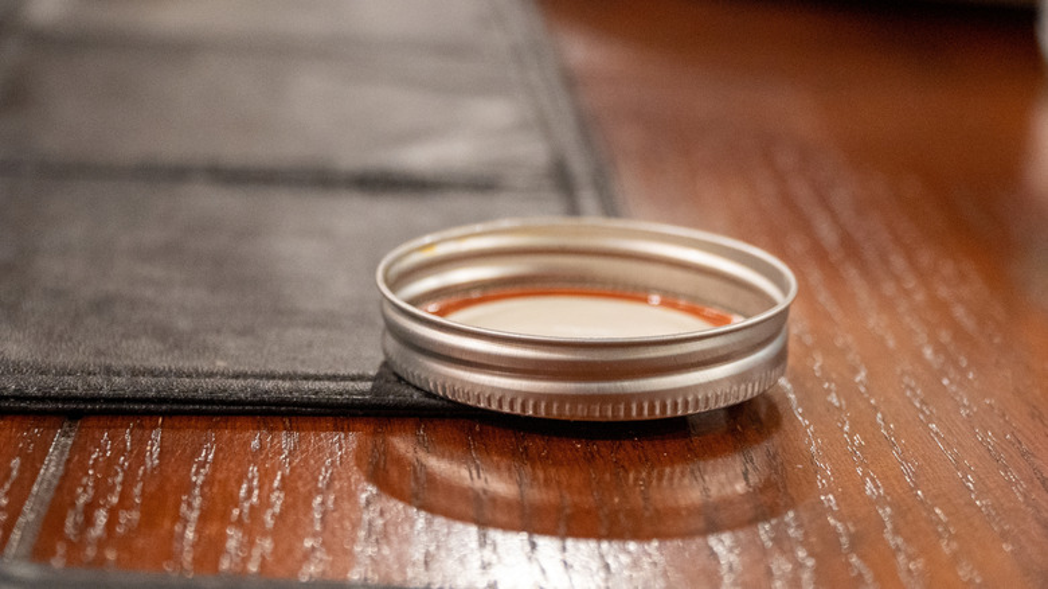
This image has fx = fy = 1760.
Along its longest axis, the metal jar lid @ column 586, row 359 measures 70 mm.
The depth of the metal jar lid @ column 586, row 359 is 293 mm.
